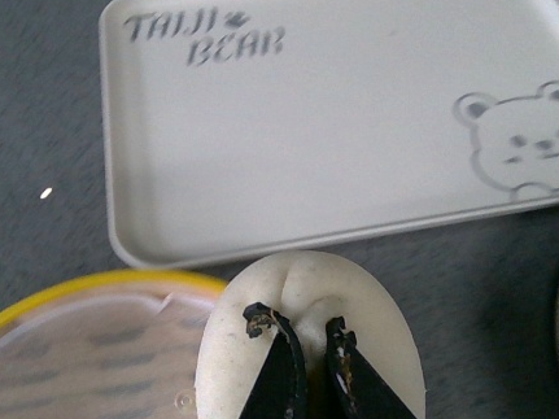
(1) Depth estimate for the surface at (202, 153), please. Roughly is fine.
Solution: It's 372 millimetres away.
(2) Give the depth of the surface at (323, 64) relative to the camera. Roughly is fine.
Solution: I'd estimate 437 millimetres.
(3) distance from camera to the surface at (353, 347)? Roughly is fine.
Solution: It's roughly 89 millimetres from the lens.
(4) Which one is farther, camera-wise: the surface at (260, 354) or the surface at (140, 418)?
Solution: The surface at (140, 418) is deeper.
